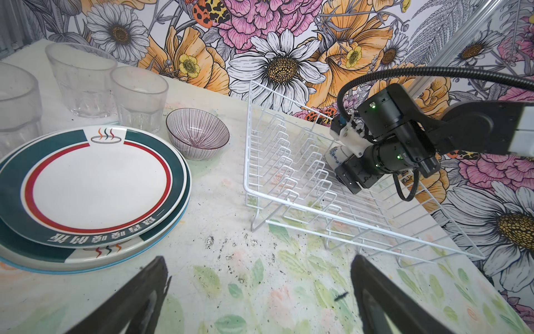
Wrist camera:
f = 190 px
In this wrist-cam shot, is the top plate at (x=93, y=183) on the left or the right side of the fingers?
Left.
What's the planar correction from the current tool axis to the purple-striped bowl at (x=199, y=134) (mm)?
Left 123 mm, down 41 mm.
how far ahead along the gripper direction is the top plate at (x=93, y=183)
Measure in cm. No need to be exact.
14 cm.
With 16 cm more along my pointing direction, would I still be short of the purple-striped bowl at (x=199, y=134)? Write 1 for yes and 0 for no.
1
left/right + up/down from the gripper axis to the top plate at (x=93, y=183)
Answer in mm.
Left 207 mm, down 42 mm.
